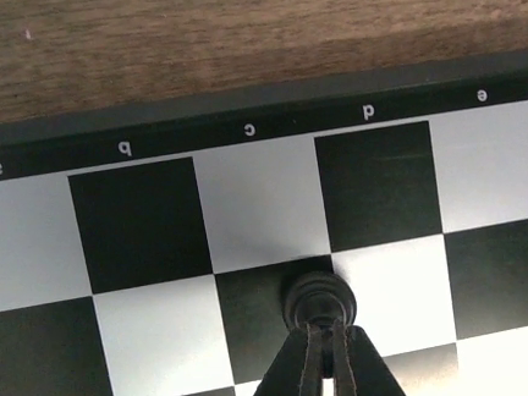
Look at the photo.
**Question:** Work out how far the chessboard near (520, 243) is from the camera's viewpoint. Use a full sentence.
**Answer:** The chessboard near (520, 243) lies at roughly 13.5 centimeters from the camera.

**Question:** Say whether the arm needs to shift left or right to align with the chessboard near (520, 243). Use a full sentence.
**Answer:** To center on the chessboard near (520, 243), the arm must translate right.

